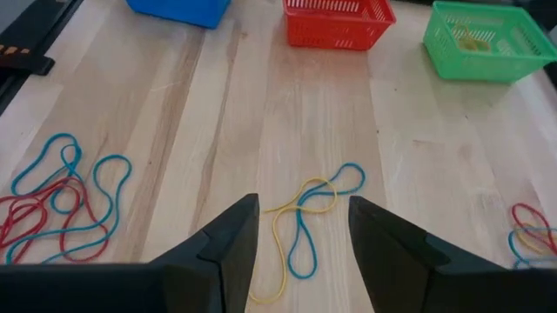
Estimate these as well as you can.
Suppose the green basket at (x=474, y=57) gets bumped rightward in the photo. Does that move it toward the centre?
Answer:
no
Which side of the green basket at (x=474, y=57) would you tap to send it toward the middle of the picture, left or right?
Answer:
right
